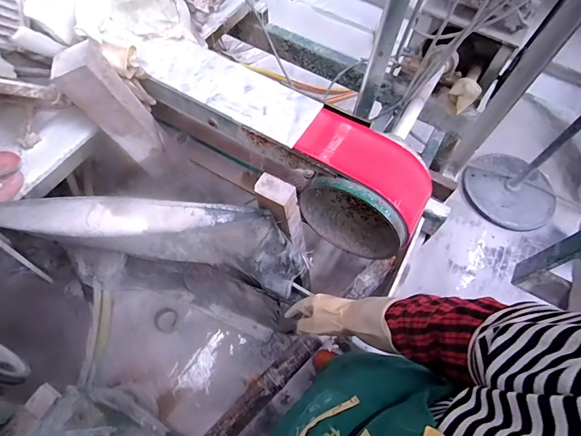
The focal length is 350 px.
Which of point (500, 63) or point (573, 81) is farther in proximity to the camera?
point (573, 81)

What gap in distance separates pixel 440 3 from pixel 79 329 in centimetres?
158.3

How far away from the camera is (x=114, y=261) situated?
1.26m

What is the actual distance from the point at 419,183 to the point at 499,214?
102.8cm

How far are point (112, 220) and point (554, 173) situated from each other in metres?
1.88

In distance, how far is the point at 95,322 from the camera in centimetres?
124.9

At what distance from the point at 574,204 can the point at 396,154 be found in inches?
53.01

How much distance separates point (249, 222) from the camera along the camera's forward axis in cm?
83.4

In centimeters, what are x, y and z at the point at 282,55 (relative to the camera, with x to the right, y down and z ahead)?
(-3.1, -63.5, 137.6)

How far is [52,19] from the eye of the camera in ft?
2.17

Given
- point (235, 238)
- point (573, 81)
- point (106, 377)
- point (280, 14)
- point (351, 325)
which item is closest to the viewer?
point (351, 325)

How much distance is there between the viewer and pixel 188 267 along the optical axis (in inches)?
47.31

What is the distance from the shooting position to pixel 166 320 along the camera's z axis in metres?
1.27

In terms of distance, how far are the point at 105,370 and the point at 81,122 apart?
32.99 inches

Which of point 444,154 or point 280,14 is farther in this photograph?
point 280,14

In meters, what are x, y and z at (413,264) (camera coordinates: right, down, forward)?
(0.517, 0.198, 1.480)

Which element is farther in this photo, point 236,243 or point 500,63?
point 500,63

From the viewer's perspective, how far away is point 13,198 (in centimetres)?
73.6

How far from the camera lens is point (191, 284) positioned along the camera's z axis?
129.8 centimetres

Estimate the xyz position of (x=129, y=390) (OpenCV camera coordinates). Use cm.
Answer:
(-54.1, 57.8, 118.1)

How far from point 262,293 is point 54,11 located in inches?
34.23

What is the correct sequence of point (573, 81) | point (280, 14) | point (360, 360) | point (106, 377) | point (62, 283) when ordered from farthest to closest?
point (280, 14)
point (573, 81)
point (62, 283)
point (106, 377)
point (360, 360)

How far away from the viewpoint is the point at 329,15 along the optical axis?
7.770 feet
